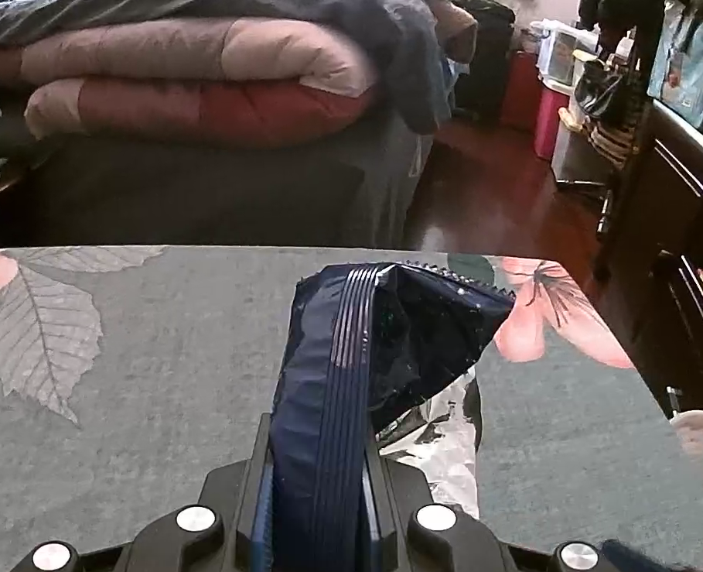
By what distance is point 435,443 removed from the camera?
0.123 metres

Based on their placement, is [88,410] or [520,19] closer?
[88,410]

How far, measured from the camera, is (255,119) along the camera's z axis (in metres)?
0.539

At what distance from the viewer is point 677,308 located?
85.5 cm

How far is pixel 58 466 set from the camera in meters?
0.213

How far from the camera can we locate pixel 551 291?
1.366ft

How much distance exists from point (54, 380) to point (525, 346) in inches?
13.38

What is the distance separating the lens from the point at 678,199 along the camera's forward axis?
36.53 inches

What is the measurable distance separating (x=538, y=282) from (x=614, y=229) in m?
1.144

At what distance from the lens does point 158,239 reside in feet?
2.161

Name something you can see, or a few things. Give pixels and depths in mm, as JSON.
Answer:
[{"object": "bed", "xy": [204, 84], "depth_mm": 549}, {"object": "dark blue snack wrapper", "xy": [359, 363], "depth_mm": 100}, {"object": "table", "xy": [88, 440], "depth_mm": 231}]

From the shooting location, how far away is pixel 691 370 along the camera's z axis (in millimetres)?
740

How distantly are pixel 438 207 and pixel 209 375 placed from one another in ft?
4.940

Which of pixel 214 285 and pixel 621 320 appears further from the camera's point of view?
pixel 621 320

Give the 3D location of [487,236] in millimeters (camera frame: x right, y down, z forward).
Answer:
(471, -172, 1589)

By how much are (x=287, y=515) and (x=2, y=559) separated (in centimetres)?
20.0

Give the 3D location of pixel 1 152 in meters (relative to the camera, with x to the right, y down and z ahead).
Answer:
(-0.582, -0.234, 0.616)

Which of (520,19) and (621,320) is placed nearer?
(621,320)
